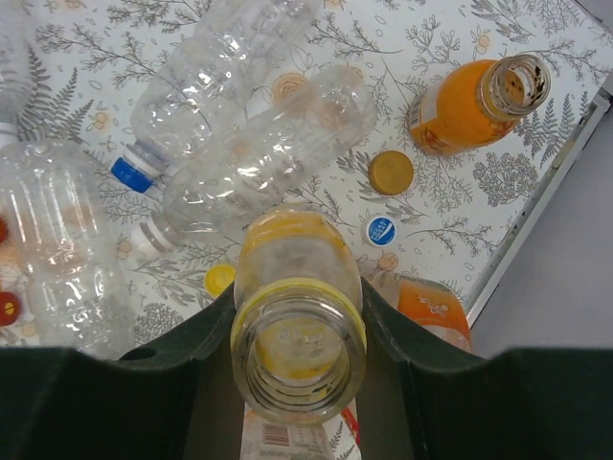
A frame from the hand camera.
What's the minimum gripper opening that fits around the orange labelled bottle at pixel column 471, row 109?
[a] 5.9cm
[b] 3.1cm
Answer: [a] 5.9cm
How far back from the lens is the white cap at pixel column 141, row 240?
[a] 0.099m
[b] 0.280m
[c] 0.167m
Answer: [b] 0.280m
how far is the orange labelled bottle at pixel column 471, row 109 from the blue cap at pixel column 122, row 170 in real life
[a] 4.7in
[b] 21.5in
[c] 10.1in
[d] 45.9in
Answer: [c] 10.1in
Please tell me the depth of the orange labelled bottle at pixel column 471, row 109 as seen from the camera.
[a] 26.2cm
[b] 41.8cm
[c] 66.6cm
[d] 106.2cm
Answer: [a] 26.2cm
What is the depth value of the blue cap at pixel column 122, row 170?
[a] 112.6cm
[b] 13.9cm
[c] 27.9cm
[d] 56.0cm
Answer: [c] 27.9cm
